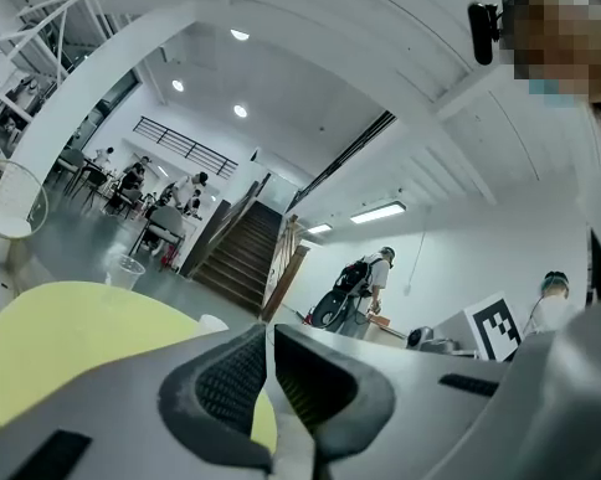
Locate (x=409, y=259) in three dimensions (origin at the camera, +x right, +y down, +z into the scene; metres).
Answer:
(1.553, 0.283, 2.563)

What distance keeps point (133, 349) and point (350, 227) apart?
180.87 inches

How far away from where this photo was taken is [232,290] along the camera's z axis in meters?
2.801

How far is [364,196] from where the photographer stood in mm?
3241

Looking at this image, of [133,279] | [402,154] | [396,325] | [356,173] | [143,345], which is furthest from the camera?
[356,173]

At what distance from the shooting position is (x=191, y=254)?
2365mm

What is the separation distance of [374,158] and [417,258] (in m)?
1.443

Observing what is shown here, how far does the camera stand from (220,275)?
2841mm

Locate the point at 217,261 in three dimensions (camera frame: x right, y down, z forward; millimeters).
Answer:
(-1443, 382, 3078)

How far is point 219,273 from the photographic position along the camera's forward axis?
9.332 ft

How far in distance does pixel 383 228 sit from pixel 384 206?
0.931 metres

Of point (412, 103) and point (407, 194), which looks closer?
point (412, 103)

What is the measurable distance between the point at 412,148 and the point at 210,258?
10.787ft

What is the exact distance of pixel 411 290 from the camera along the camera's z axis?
2.273m

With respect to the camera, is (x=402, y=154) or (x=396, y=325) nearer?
(x=402, y=154)

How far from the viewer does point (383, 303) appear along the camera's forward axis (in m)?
2.594

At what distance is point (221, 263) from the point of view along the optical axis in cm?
307.6

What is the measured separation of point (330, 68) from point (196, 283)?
9.821 feet

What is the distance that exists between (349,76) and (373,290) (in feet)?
6.304

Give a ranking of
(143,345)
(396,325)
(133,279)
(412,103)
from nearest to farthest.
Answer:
1. (143,345)
2. (133,279)
3. (412,103)
4. (396,325)

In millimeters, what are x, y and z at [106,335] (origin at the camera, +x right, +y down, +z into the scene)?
(-385, 204, 235)

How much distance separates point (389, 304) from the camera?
8.149 feet

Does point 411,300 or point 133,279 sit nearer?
point 133,279
